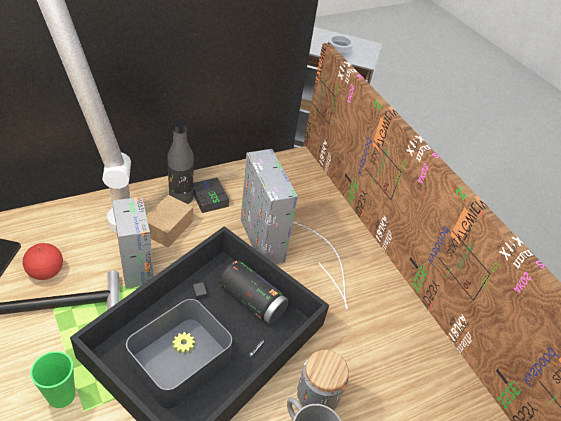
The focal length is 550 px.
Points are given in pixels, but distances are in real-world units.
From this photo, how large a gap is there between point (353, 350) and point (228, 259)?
34.7 centimetres

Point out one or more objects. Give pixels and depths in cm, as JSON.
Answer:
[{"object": "hammer", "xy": [69, 299], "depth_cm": 111.6}, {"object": "cup", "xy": [52, 375], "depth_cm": 98.7}]

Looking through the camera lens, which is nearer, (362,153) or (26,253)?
(26,253)

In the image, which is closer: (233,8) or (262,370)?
(262,370)

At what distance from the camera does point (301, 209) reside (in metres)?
1.409

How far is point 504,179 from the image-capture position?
9.387 feet

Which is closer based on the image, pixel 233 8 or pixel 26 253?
pixel 26 253

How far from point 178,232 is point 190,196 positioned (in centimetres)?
11.9

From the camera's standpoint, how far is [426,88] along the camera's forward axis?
3406 millimetres

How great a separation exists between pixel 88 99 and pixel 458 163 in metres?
2.290

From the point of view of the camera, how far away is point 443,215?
1.106 metres

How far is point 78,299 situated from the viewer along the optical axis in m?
1.119

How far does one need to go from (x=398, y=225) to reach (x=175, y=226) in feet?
1.677

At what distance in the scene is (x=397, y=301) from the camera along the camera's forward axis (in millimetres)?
1240

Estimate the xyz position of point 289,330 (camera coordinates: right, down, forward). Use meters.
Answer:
(0.020, 0.250, 1.150)

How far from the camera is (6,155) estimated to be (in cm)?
130.0

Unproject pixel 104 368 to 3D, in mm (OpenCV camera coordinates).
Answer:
(-310, 278, 968)

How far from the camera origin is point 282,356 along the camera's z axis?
105.0 centimetres
